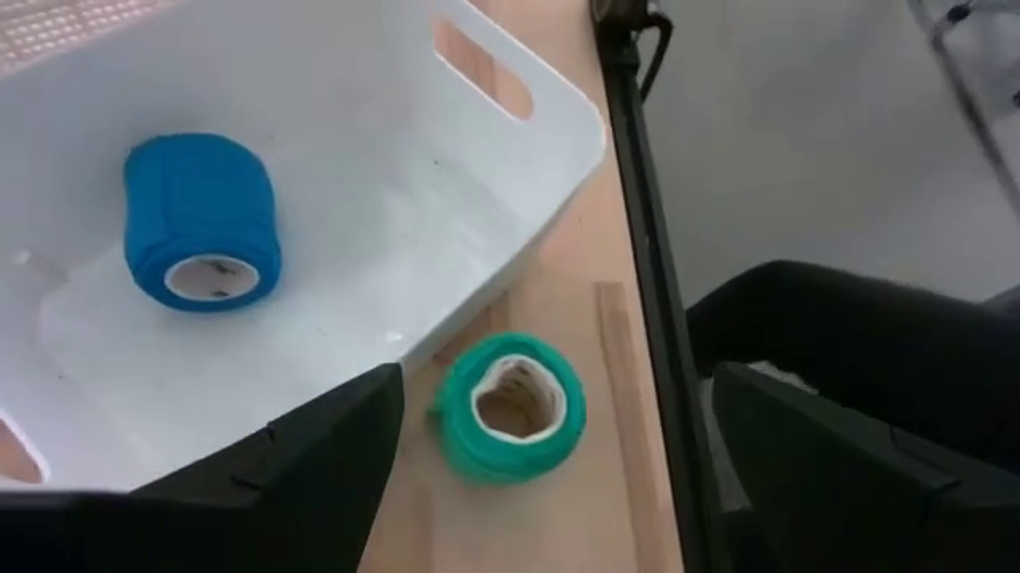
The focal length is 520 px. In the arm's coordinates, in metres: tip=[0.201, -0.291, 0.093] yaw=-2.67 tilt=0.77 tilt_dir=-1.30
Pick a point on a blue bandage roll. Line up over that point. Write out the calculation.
Blue bandage roll: at (201, 223)
Where the gripper would land: (504, 429)
Gap right in the picture ≈ -0.108 m
Gap up in the picture ≈ 0.066 m
Picture right, in the arm's axes = (cos(yaw), sin(yaw)) = (cos(-2.67), sin(-2.67)) = (-0.891, -0.454)
Picture up, in the arm's axes = (-sin(yaw), cos(yaw)) = (0.454, -0.891)
Move = gap right * picture right + gap up * picture up = -0.108 * (-0.891, -0.454) + 0.066 * (0.454, -0.891) = (0.126, -0.010) m
Target = tip + move = (0.201, -0.291) + (0.126, -0.010) = (0.327, -0.301) m
Distance to move = sqrt(0.126^2 + (-0.010)^2) = 0.126 m
Already lined up (within 0.02 m)? 0.126 >= 0.02, so no
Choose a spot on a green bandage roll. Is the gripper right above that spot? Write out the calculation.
Green bandage roll: at (510, 405)
Where the gripper would land: (504, 429)
Gap right in the picture ≈ 0.010 m
Gap up in the picture ≈ 0.016 m
Picture right, in the arm's axes = (cos(yaw), sin(yaw)) = (cos(-2.67), sin(-2.67)) = (-0.891, -0.454)
Picture up, in the arm's axes = (-sin(yaw), cos(yaw)) = (0.454, -0.891)
Move = gap right * picture right + gap up * picture up = 0.010 * (-0.891, -0.454) + 0.016 * (0.454, -0.891) = (-0.002, -0.019) m
Target = tip + move = (0.201, -0.291) + (-0.002, -0.019) = (0.199, -0.310) m
Distance to move = sqrt((-0.002)^2 + (-0.019)^2) = 0.019 m
Lined up (within 0.02 m)? 0.019 < 0.02, so yes
